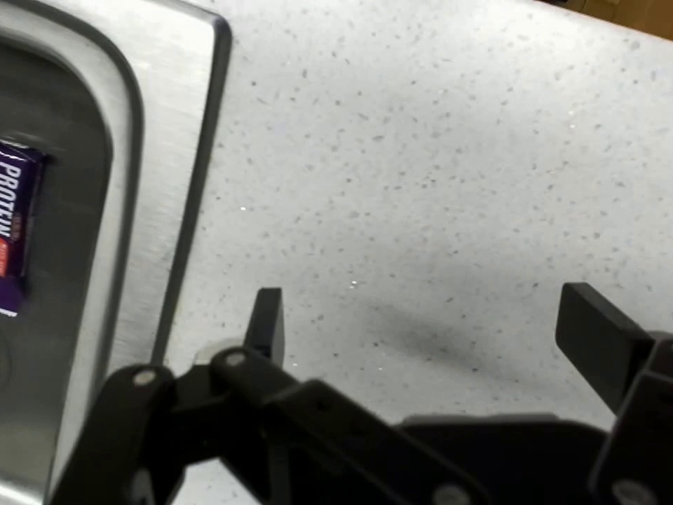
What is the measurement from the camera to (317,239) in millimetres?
250

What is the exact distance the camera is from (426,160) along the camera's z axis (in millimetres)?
235

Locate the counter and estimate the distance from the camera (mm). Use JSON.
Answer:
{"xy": [432, 176], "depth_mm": 237}

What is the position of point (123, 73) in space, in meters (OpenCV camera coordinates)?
(-0.101, -0.085, 0.239)

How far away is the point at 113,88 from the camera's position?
24.3 cm

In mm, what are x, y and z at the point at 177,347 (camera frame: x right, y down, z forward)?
(-85, 51, 272)

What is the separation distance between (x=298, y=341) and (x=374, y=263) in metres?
0.057

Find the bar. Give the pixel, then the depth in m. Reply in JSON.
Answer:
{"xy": [5, 228], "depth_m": 0.386}

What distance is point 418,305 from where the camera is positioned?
0.832ft

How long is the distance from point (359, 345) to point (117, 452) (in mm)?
184

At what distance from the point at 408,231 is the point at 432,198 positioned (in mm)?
19

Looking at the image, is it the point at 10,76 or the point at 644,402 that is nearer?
the point at 644,402

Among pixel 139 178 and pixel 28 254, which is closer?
pixel 139 178

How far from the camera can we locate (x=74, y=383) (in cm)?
28.6

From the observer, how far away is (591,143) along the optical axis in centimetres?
22.7

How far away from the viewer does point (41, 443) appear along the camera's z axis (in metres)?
0.464

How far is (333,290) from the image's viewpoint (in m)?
0.256

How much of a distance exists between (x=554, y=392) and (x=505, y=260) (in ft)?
0.240

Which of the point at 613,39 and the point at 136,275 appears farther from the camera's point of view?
the point at 136,275
